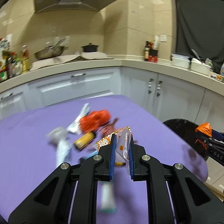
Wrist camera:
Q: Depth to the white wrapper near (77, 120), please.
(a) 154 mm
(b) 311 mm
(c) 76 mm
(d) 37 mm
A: b
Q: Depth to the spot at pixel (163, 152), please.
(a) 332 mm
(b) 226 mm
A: b
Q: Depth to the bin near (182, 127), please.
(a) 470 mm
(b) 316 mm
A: a
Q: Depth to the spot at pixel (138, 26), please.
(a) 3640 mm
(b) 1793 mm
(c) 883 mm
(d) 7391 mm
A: c
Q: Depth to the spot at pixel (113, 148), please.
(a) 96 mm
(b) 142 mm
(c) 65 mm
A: a
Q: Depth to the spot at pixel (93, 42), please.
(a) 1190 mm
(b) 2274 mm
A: a
